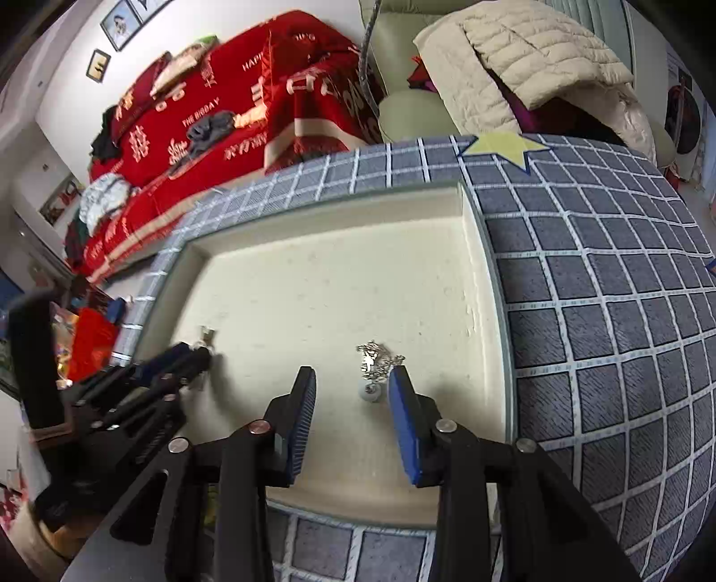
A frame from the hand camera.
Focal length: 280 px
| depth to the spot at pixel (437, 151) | 263 millimetres |
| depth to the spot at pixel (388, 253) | 203 millimetres |
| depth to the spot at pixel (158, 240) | 1185 millimetres |
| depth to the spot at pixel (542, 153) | 217 millimetres |
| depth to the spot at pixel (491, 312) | 131 millimetres |
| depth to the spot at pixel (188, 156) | 1049 millimetres |
